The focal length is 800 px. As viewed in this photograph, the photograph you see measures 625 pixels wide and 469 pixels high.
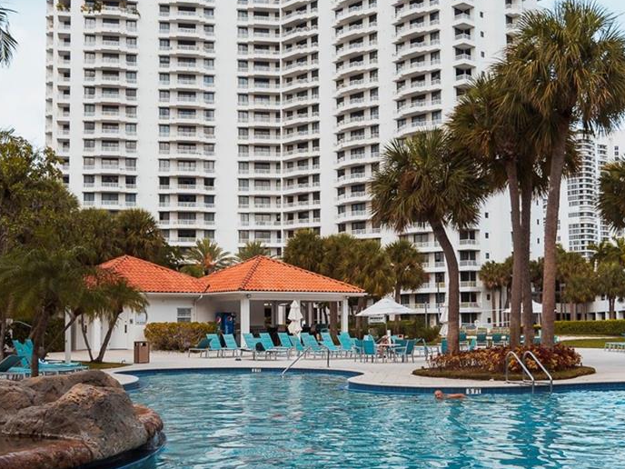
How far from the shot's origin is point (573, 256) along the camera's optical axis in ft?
236

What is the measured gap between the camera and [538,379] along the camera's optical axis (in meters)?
18.4

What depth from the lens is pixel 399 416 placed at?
46.5ft

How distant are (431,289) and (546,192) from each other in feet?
171

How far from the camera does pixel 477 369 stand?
19.3 meters

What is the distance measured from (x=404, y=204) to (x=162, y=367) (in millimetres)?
8981

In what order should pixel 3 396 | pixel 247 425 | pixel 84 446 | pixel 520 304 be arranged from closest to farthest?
1. pixel 84 446
2. pixel 3 396
3. pixel 247 425
4. pixel 520 304

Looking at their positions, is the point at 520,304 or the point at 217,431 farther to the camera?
the point at 520,304

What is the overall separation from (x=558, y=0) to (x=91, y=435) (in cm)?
1726

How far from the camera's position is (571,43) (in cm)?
1959

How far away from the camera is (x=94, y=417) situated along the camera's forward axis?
976 centimetres

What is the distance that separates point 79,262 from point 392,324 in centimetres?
2820

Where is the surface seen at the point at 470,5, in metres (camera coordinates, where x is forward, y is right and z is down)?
(79.11, 15.23, -22.02)

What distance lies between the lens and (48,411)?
9.76m

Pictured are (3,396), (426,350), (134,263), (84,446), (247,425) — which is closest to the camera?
(84,446)

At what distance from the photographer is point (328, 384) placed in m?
20.9

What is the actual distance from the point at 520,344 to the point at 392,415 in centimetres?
751

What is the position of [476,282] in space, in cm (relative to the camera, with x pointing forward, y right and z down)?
(7375, 1499, 443)

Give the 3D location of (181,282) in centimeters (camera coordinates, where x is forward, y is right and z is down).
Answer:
(3666, -601, 221)

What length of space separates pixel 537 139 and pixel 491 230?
183 ft

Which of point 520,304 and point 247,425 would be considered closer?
point 247,425

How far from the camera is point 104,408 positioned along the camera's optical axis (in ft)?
32.4
